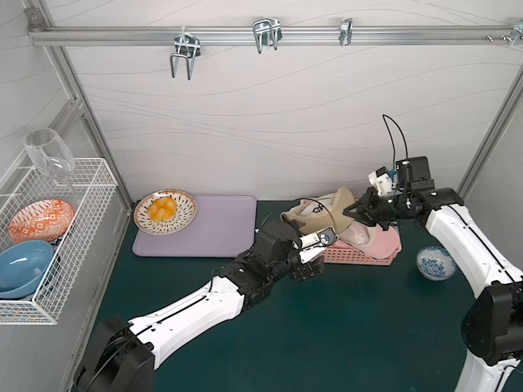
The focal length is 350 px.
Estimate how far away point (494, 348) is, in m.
0.514
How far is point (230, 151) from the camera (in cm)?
110.9
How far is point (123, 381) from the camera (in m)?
0.433
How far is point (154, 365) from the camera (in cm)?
43.3
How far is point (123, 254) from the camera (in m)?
1.089
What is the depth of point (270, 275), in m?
0.642
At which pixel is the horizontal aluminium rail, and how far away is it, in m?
(62, 32), 0.814 m
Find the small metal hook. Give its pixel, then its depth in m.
(345, 38), 0.793 m
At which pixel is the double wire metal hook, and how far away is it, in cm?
(187, 45), 79.4 cm
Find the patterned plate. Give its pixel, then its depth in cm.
(159, 213), 114.9 cm
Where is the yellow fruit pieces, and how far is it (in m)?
(164, 208), 1.159 m
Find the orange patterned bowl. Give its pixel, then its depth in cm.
(48, 219), 72.9 cm
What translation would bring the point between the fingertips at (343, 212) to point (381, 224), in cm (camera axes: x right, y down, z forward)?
7.6, 3.4, -6.7
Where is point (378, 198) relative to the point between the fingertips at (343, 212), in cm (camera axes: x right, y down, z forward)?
6.1, -2.4, -9.3
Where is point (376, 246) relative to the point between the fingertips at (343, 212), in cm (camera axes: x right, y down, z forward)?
11.9, 9.1, 13.0
